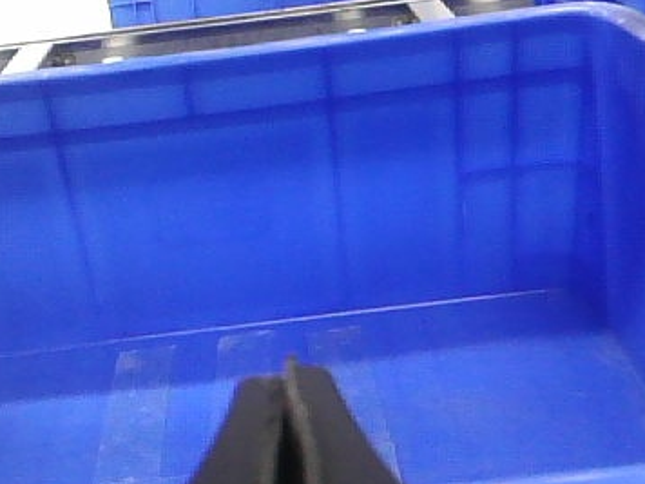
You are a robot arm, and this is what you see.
Taking depth into account, the surface at [214, 292] and the surface at [13, 89] are 0.149 m apart.
Looking through the camera, the surface at [122, 49] is about 1.030 m away.
The range from the camera to the surface at [214, 292] is 0.483 m.
Of the two, the surface at [13, 89] and the surface at [214, 481], the farther is the surface at [13, 89].
